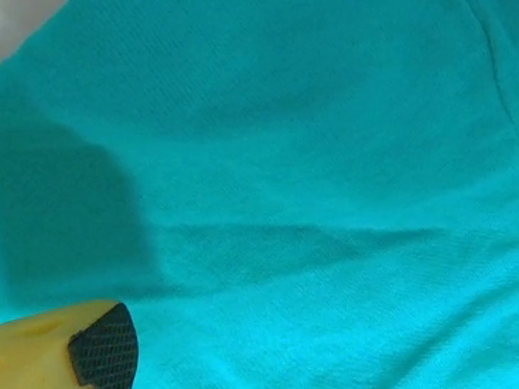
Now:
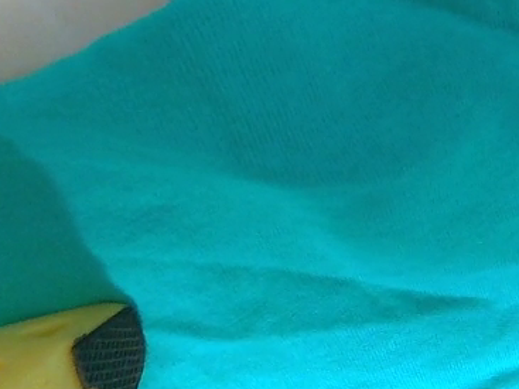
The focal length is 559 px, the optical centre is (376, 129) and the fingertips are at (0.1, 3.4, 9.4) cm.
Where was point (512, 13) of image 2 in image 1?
out of view
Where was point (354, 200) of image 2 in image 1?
[282, 148]
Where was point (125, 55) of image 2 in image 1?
[46, 51]
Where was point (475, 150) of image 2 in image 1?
[385, 89]
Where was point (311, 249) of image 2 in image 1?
[266, 202]
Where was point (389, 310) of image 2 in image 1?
[352, 248]
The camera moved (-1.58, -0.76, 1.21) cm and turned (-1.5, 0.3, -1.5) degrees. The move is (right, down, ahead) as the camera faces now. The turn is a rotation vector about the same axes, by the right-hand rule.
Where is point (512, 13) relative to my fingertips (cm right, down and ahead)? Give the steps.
Match in image 1: out of view, so can't triangulate
Depth by eye ≈ 8.7 cm
Right of the camera = (x − centre x) × depth / focal length = (512 − 376) × 8.7 / 559 = 2.1 cm
Down from the camera = (y − centre y) × depth / focal length = (13 − 129) × 8.7 / 559 = -1.8 cm
Offset = (right, down, depth) − fingertips = (2.1, -1.8, 8.7) − (0.1, 3.4, 9.4) = (2.0, -5.2, -0.7) cm
Between the fingers? no
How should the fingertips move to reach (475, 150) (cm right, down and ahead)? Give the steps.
Match in image 1: (385, 89)
Lens distortion: small
Corrected for the turn = (385, 89) rotated by (1.5, -0.3, 1.5) degrees = (383, 74)
Disparity in x = 383 − 475 = -92 px
Pixels from centre = 383 − 376 = 7 px
Depth = (focal length × move right − pixels from centre × move ahead) / disparity = (559 × (-1.58) − 7 × 1.21) / (-92) = (-883.22 − 8.47) / (-92) = -891.69 / (-92) = 9.7 cm
Right of the camera = (x − centre x) × depth / focal length = (475 − 376) × 9.7 / 559 = 1.7 cm
Down from the camera = (y − centre y) × depth / focal length = (150 − 129) × 9.7 / 559 = 0.4 cm
Offset = (right, down, depth) − fingertips = (1.7, 0.4, 9.7) − (0.1, 3.4, 9.4) = (1.6, -3.0, 0.3) cm
Between the fingers? no
